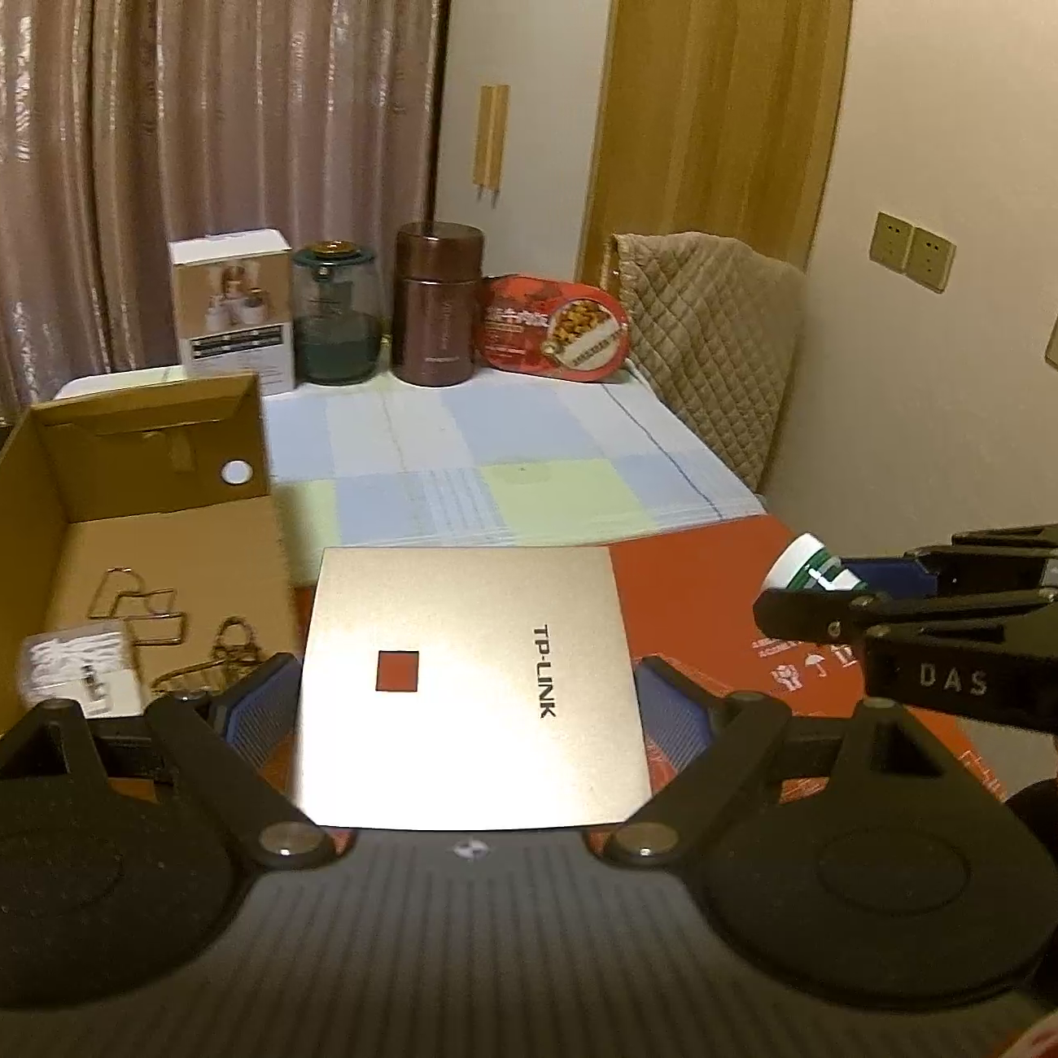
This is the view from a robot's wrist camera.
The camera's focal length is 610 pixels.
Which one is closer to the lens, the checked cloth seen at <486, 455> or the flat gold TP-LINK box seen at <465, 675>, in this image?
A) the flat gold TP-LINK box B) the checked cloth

A

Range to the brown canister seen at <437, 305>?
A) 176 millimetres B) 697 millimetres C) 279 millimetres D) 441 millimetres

B

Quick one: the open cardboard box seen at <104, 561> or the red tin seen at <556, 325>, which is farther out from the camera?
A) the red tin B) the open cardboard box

A

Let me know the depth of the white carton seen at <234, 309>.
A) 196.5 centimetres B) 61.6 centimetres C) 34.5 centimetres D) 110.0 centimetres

B

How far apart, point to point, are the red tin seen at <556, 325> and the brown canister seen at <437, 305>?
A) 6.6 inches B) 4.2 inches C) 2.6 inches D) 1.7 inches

A

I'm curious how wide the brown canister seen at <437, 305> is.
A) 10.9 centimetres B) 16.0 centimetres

A

